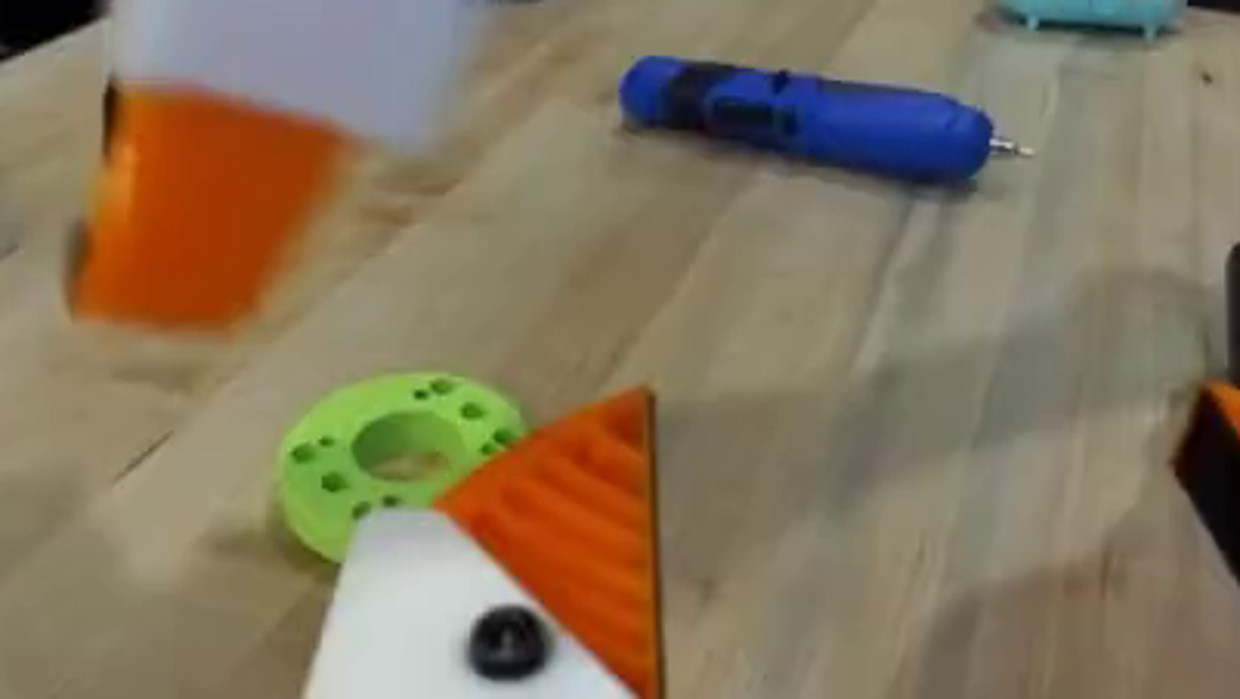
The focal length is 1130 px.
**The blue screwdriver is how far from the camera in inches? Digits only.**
23.1

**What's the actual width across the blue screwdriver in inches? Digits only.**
1.7

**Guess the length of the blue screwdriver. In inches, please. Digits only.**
9.1

